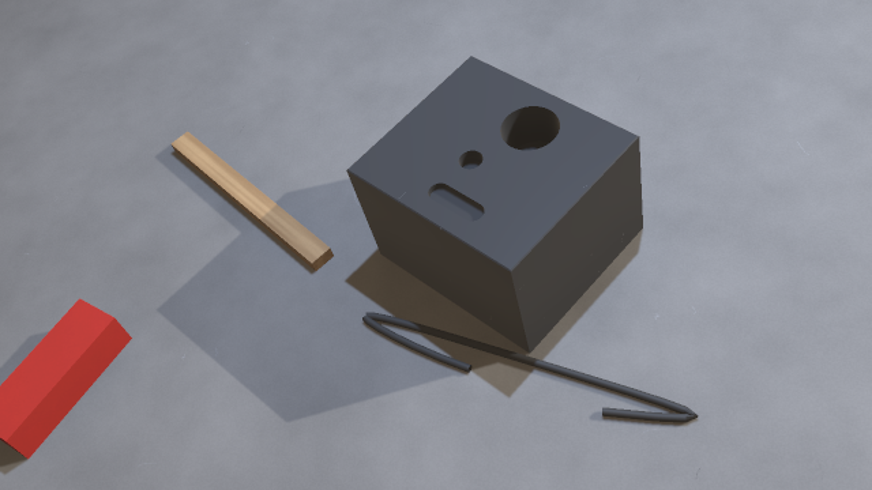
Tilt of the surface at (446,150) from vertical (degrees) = 90
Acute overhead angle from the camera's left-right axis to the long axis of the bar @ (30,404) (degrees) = 57
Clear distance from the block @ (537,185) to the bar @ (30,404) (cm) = 11.6
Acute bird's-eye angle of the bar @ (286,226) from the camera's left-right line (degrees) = 47
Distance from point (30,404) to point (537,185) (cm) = 22.4
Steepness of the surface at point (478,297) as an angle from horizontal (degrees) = 90
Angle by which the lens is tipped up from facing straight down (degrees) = 38
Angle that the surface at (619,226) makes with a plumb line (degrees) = 0
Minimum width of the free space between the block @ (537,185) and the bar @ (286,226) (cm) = 2.2
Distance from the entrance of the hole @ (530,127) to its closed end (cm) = 2.1
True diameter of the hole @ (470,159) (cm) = 1.0
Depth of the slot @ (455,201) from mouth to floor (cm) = 0.3
